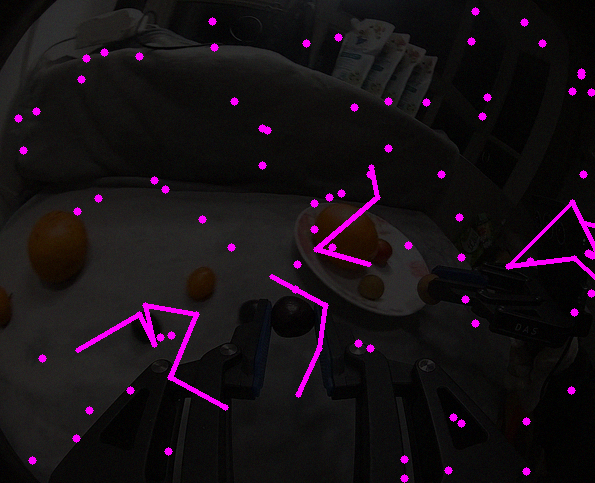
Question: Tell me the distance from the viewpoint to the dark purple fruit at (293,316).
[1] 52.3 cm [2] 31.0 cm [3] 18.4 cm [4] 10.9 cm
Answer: 4

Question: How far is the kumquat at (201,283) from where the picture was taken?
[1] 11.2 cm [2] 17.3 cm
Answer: 2

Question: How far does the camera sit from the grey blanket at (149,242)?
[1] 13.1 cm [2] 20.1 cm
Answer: 2

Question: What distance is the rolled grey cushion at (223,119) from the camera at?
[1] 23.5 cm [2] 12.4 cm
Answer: 1

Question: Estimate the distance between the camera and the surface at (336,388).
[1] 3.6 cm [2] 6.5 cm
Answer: 2

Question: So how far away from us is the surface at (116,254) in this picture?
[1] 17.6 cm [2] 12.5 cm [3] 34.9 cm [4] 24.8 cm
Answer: 1

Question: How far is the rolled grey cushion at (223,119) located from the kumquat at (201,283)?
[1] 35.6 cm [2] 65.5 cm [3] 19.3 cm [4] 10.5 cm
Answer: 3

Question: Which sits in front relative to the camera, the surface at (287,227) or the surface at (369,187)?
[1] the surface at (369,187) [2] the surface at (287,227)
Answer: 2

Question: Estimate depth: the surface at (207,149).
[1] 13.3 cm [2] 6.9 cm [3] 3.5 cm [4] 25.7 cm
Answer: 4

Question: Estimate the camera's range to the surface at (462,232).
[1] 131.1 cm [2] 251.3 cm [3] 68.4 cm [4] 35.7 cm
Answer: 3

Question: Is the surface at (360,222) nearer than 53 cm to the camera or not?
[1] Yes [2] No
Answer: 1

